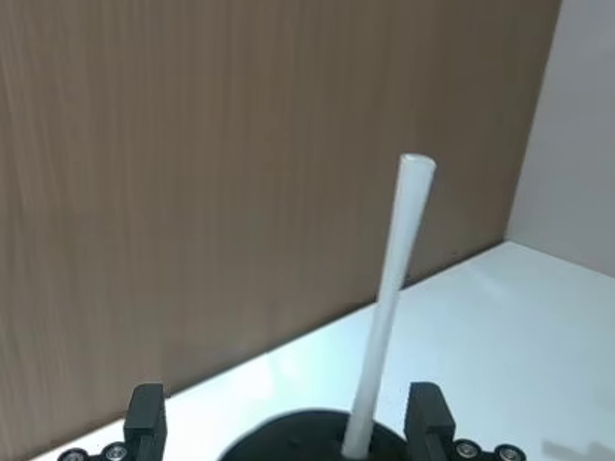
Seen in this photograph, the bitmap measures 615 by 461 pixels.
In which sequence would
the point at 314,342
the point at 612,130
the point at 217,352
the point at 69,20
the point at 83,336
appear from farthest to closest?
the point at 612,130
the point at 314,342
the point at 217,352
the point at 83,336
the point at 69,20

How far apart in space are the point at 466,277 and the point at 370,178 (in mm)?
238

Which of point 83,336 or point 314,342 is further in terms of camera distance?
point 314,342

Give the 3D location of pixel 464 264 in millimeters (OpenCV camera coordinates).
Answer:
(183, 40, 702)

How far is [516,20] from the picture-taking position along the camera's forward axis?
60.4 cm

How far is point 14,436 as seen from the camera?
1.021ft

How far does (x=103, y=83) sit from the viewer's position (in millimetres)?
288

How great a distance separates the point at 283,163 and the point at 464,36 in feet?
0.780

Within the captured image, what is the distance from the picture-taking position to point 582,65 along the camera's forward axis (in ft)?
2.234

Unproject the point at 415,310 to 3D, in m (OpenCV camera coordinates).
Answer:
(0.104, 0.079, 0.580)

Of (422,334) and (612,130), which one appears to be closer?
(422,334)

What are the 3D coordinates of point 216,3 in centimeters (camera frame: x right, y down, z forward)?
(-5.2, -12.8, 33.9)

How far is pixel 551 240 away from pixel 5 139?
0.667 metres

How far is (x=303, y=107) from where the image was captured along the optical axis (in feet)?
1.350

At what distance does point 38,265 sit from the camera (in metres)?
0.289

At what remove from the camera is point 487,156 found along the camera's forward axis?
2.150 ft

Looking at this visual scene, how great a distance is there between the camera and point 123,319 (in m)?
0.346

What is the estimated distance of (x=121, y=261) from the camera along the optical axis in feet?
1.089

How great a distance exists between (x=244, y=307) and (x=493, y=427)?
199 millimetres

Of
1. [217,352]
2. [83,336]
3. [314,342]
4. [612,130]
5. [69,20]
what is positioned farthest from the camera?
[612,130]

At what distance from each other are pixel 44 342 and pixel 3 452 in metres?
0.070

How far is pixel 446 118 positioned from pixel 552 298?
0.244 meters

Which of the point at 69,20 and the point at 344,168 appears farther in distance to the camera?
the point at 344,168
